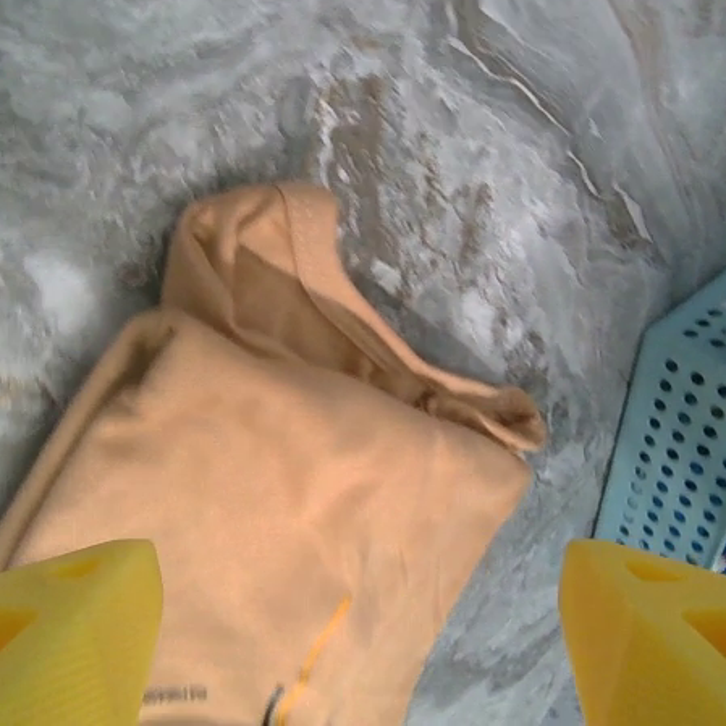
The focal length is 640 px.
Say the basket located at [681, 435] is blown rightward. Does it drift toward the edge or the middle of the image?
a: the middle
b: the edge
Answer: b: the edge
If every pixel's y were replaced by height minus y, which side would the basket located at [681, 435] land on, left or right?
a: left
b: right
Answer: b: right
